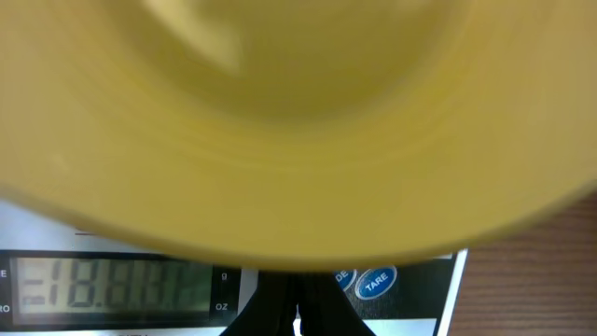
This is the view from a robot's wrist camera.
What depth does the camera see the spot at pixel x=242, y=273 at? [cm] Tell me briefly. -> 9.3 centimetres or so.
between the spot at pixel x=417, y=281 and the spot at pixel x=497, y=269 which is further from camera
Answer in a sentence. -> The spot at pixel x=497, y=269 is deeper.
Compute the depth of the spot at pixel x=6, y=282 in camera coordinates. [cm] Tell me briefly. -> Roughly 8.1 centimetres.
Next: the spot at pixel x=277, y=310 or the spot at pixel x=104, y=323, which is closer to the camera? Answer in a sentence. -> The spot at pixel x=277, y=310 is nearer the lens.
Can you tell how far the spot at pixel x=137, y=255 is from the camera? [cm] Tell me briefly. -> Looks like 8.6 centimetres.
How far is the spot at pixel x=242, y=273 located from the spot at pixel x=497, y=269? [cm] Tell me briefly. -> Roughly 11.4 centimetres in a straight line.
